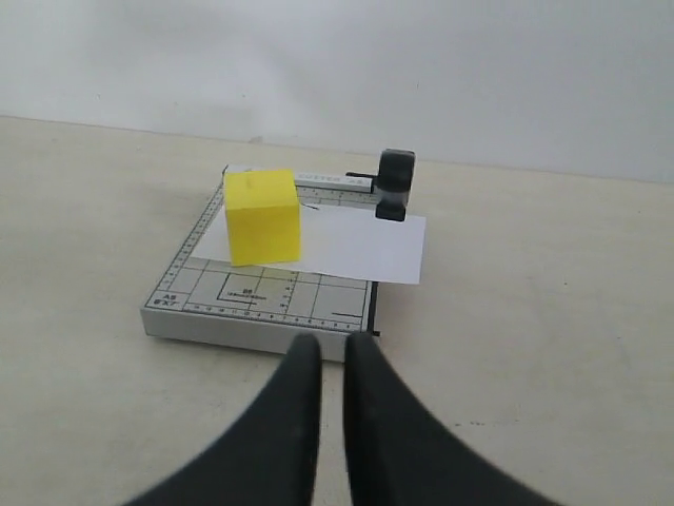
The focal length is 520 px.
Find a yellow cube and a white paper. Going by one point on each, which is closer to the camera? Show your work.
Yellow cube: at (260, 197), depth: about 42.9 cm
White paper: at (348, 242), depth: about 47.8 cm
Comparison: 42.9 < 47.8
Answer: yellow cube
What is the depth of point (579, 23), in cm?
55.8
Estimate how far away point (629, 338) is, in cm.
44.3
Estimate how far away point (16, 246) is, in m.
0.526
